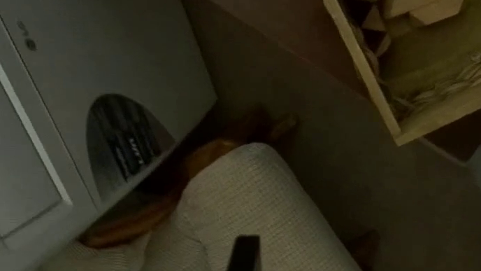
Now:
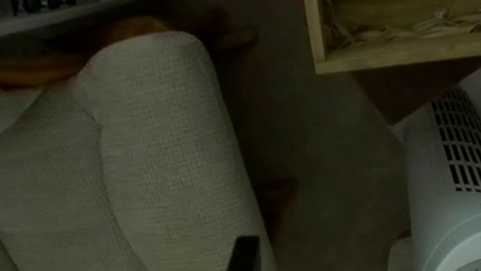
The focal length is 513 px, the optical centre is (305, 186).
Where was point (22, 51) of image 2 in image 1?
[130, 206]
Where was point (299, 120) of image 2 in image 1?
[360, 176]
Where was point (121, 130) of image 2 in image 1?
[225, 243]
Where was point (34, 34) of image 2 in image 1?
[131, 188]
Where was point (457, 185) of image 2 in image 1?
out of view
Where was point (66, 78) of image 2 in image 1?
[166, 215]
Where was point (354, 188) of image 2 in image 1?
[432, 220]
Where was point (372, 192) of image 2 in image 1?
[450, 218]
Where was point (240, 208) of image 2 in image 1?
out of view
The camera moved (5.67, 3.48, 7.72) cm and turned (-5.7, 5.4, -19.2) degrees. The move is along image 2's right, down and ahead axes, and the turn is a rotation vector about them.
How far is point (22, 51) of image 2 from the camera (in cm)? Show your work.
Match in image 1: (130, 206)
Lens distortion: small
Corrected for the turn = (130, 206) rotated by (5.7, -5.4, 19.2) degrees = (86, 86)
Parallax in x = 86 - 22 = 64 px
Pixels from centre = 86 - 305 = -219 px
Depth = (focal length * move right - pixels from centre * move ahead) / parallax = (513 * 5.67 - (-219) * 7.72) / 64 = (2908.71 - (-1690.68)) / 64 = 4599.39 / 64 = 71.9 cm
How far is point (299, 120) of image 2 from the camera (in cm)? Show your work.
Match in image 1: (360, 176)
Lens distortion: small
Corrected for the turn = (360, 176) rotated by (5.7, -5.4, 19.2) degrees = (321, 136)
Parallax in x = 321 - 299 = 22 px
Pixels from centre = 321 - 305 = 16 px
Depth = (focal length * move right - pixels from centre * move ahead) / parallax = (513 * 5.67 - 16 * 7.72) / 22 = (2908.71 - 123.52) / 22 = 2785.19 / 22 = 126.6 cm
